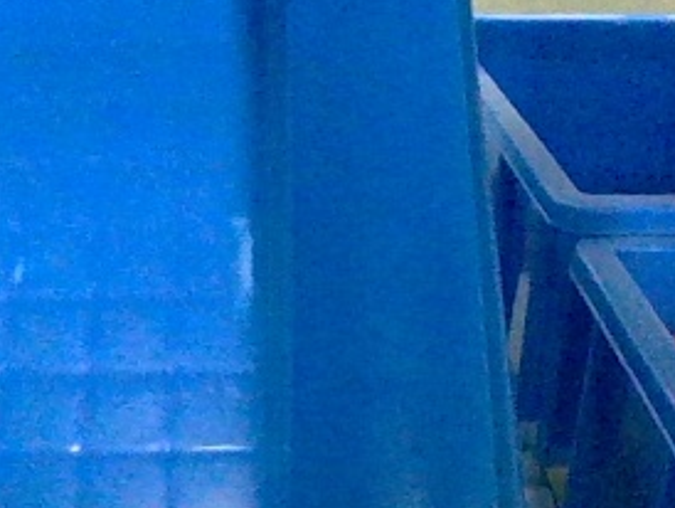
Is the spot at pixel (x=124, y=141) more in the foreground than the spot at pixel (x=355, y=326)? no
If you measured straight from the spot at pixel (x=355, y=326) to the spot at pixel (x=420, y=30) with a ruler, what would you get, in mm? 31
Which one is more in the foreground, the spot at pixel (x=220, y=341) or the spot at pixel (x=420, y=30)? spot at pixel (x=420, y=30)
What distance is the spot at pixel (x=466, y=467) from the camera at, in mm? 76
